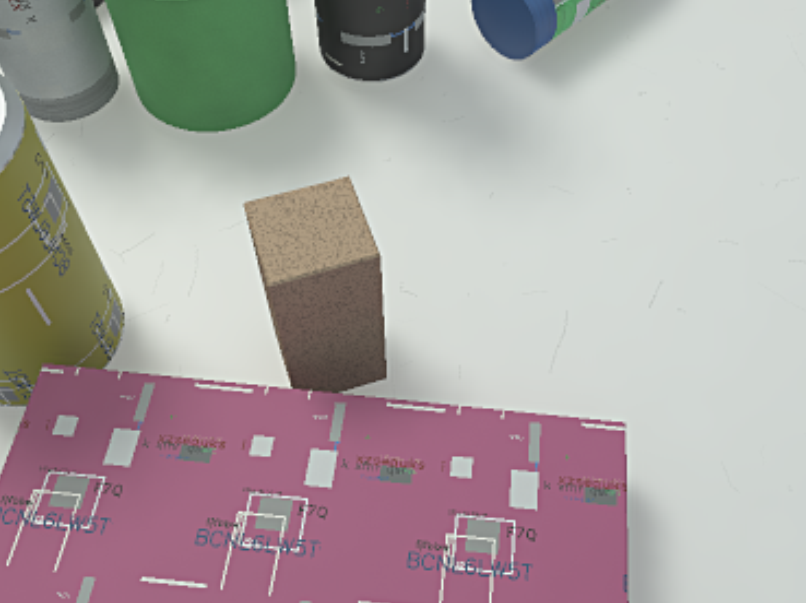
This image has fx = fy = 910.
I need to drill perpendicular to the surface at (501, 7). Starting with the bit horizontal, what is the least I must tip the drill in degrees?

0°

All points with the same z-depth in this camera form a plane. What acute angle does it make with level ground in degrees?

33°

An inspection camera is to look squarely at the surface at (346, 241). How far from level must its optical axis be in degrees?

90°

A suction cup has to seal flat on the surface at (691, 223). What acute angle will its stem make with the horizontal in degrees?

90°

